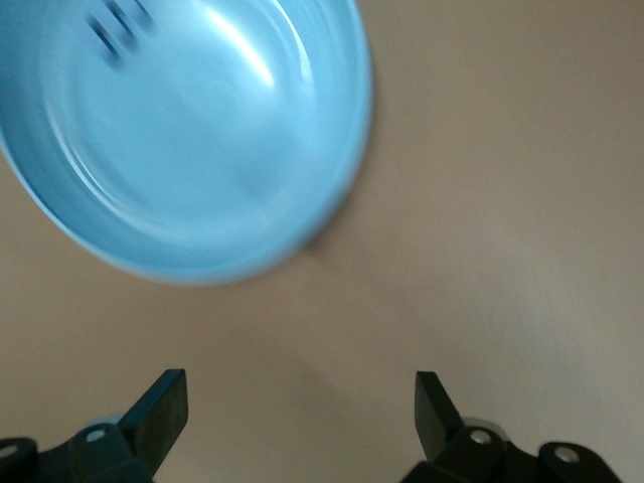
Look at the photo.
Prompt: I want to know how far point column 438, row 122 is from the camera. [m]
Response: About 0.214 m from the camera.

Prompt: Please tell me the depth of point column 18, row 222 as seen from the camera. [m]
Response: 0.245 m.

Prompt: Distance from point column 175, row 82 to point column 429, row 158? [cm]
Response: approx 14.7 cm

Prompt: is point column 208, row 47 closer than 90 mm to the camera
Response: No

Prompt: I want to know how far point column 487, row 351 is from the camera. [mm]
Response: 244 mm from the camera.

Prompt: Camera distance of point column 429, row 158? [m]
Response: The camera is 0.219 m from point column 429, row 158.

